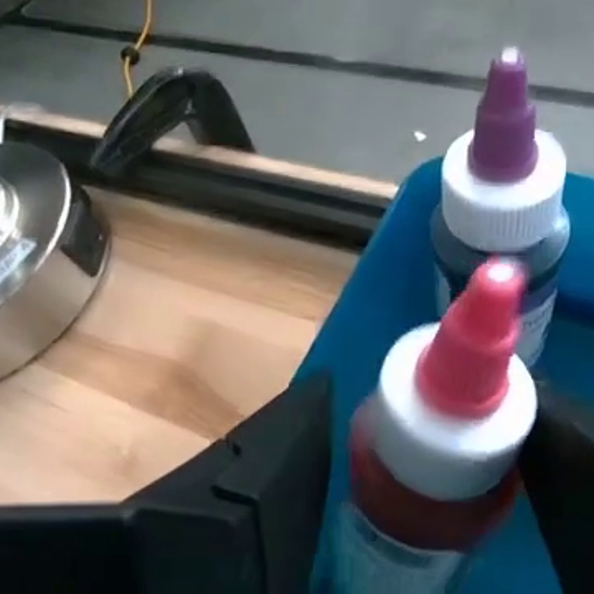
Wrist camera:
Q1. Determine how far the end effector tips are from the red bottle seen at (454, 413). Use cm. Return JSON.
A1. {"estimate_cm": 2.9}

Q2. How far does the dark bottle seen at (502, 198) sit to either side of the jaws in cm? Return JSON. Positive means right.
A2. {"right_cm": 1.7}

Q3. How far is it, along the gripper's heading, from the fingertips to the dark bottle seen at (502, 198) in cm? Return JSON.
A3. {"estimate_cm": 2.0}

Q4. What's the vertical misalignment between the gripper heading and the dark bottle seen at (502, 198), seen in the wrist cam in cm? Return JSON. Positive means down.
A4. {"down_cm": -3.5}

